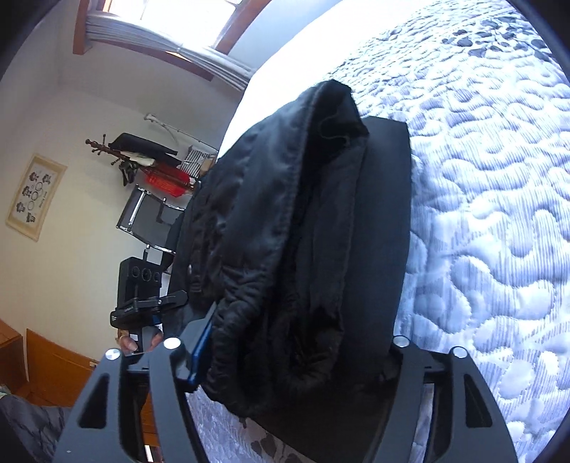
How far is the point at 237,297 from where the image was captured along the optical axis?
0.09 m

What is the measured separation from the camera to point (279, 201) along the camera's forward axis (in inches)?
3.39

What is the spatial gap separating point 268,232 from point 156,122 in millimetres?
3005

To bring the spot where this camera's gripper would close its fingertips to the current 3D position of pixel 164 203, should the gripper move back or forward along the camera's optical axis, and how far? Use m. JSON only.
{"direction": "forward", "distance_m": 1.808}

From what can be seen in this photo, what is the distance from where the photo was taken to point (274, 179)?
0.287 feet

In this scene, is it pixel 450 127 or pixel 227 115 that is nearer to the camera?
pixel 450 127

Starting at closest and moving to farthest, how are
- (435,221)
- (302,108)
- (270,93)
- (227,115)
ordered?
(302,108) → (435,221) → (270,93) → (227,115)

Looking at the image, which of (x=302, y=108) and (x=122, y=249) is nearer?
(x=302, y=108)

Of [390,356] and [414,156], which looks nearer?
[390,356]

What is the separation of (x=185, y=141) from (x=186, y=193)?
766mm

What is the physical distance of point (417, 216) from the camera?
13.2 cm

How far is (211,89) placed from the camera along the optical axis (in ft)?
6.15

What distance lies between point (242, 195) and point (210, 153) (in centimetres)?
297.6

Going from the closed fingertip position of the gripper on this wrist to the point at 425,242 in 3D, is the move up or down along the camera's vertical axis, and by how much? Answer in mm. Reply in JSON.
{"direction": "up", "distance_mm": 37}

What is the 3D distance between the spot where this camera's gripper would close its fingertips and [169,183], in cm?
246.3

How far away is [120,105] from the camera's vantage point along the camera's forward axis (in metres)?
1.78

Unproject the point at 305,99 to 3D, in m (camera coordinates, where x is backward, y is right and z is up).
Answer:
(-0.089, 0.010, 0.069)

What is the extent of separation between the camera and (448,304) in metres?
0.10

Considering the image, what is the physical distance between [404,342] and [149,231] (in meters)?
2.13

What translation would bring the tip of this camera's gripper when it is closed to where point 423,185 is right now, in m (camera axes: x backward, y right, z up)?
(-0.006, 0.102, 0.079)

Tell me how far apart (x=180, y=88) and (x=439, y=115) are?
267.7 centimetres

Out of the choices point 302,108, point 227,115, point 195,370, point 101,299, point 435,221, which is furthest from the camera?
point 227,115

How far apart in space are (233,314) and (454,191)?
0.15 meters

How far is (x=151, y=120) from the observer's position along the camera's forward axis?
2072 millimetres

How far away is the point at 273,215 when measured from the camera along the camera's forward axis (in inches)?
3.42

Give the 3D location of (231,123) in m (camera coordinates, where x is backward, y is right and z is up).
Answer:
(-1.120, -0.314, 0.697)

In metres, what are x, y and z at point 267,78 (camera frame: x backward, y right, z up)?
(-0.908, -0.094, 0.862)
